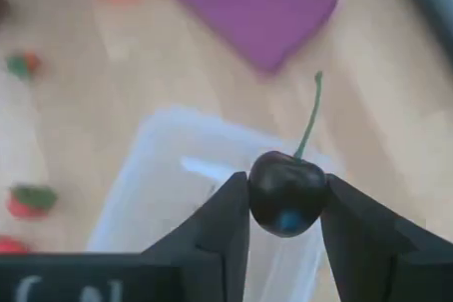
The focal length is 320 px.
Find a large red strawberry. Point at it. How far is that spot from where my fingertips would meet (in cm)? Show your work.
Where the fingertips would meet: pixel (281, 197), depth ≈ 10.9 cm
Large red strawberry: pixel (32, 198), depth ≈ 31.0 cm
Forward = object depth − fingertip depth = 31.0 − 10.9 = 20.1 cm
Right of the fingertips ≈ -22.1 cm
Down from the fingertips ≈ 3.6 cm
Total distance = √(forward² + right² + down²) = √(20.1² + (-22.1)² + 3.6²) = 30.1 cm
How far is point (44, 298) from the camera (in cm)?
3.5
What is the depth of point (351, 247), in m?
0.080
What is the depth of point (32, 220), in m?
0.330
